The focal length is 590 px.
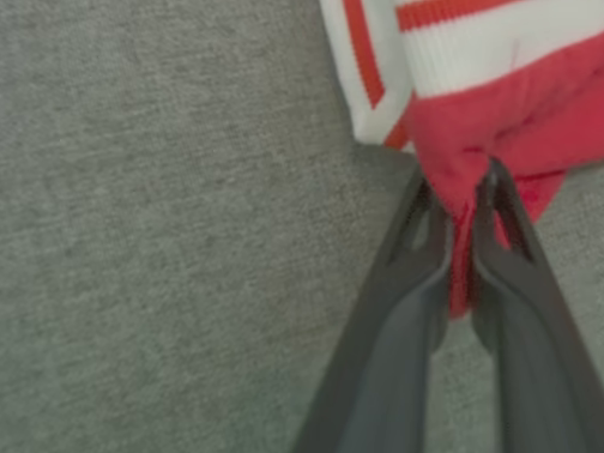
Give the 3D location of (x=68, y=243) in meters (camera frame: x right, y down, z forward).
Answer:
(-0.040, 0.002, 0.117)

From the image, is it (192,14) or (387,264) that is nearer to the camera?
(387,264)

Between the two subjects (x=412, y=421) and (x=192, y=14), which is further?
(x=192, y=14)

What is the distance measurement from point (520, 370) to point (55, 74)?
3.91 inches

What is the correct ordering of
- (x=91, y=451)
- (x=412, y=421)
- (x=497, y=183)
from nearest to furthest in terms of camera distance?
(x=412, y=421)
(x=497, y=183)
(x=91, y=451)

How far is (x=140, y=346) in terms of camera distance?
11.7 centimetres

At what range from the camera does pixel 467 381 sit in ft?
0.40

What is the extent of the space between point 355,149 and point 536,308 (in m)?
0.06

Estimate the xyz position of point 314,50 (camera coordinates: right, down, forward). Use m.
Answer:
(0.002, -0.037, 0.124)

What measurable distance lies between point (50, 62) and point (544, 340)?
102 mm

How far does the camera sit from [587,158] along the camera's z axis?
124mm

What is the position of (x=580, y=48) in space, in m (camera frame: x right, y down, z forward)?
(0.055, -0.035, 0.106)

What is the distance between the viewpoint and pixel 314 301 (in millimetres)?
121

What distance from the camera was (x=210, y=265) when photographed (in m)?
0.12

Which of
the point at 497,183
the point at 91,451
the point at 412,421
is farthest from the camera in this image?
the point at 91,451

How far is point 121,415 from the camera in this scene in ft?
0.38

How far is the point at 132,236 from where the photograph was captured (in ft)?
0.39

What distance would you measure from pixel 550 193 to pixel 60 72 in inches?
4.07

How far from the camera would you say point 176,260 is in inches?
4.68

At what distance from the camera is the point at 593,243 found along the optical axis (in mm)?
128

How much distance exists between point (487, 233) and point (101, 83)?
8.0 cm
